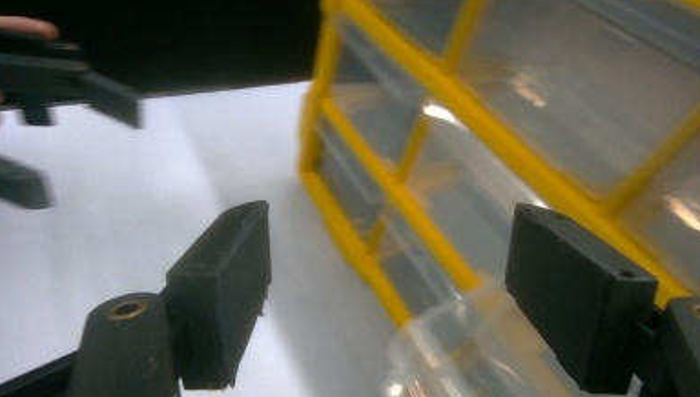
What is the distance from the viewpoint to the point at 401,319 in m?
0.336

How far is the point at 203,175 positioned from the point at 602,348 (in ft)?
1.364

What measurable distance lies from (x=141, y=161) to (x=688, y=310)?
1.507 ft

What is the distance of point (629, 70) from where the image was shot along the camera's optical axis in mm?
162

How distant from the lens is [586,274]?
7.3 cm

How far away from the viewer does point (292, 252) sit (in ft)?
1.271

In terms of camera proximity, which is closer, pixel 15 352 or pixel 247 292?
pixel 247 292

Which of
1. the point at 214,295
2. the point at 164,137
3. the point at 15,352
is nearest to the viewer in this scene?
the point at 214,295

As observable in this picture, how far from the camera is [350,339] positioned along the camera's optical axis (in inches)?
13.37

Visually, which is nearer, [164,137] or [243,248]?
[243,248]

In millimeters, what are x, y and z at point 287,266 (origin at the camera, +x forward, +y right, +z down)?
(375, -59, 65)

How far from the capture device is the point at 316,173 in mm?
431

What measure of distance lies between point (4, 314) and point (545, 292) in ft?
1.220

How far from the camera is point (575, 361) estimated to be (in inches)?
2.97

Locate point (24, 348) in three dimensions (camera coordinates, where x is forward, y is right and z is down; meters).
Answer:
(0.282, -0.232, 0.107)

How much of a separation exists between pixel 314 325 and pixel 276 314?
1.35 inches

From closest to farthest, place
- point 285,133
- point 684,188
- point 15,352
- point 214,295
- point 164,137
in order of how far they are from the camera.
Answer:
1. point 214,295
2. point 684,188
3. point 15,352
4. point 164,137
5. point 285,133

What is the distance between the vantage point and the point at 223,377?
70 millimetres

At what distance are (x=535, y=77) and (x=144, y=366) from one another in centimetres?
20.7

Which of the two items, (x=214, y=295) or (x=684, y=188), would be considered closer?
(x=214, y=295)

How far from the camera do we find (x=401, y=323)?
13.21 inches

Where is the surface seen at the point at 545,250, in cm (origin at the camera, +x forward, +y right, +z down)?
(8.6, 4.3, 1.1)

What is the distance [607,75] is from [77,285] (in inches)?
15.18
